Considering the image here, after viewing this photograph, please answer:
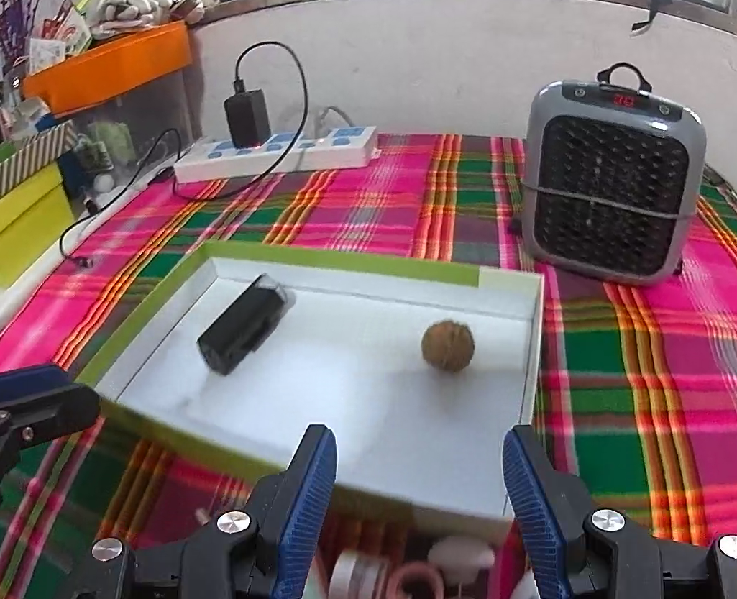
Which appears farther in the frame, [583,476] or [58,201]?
[58,201]

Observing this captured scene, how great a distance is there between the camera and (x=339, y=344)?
0.262 meters

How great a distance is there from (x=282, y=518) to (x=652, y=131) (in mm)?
258

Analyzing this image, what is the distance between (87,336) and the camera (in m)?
0.306

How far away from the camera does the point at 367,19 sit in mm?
514

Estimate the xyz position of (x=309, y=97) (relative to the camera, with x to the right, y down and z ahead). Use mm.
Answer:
(-92, -299, 606)

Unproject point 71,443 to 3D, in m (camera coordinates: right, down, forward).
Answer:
(-0.192, 0.087, 0.226)

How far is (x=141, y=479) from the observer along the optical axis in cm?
20.3

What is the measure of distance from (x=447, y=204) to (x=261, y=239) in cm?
16.7

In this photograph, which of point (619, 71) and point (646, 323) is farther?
point (619, 71)

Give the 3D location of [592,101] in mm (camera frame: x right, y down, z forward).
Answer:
(128, -119, 218)

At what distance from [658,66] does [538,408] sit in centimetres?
49.3

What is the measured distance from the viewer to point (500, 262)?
1.014ft

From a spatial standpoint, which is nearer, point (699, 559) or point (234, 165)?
point (699, 559)

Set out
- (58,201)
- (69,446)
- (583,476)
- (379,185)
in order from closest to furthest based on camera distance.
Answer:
(583,476)
(69,446)
(379,185)
(58,201)

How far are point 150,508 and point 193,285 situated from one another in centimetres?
16.6

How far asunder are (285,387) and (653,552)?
209 mm

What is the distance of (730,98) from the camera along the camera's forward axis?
15.39 inches

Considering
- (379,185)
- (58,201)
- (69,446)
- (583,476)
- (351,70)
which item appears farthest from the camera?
(351,70)

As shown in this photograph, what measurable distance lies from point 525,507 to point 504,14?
1.847ft

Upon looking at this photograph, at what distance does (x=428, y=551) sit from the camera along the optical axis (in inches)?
6.41

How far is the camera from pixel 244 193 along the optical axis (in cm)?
46.5

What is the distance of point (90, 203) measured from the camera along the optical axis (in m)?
0.517
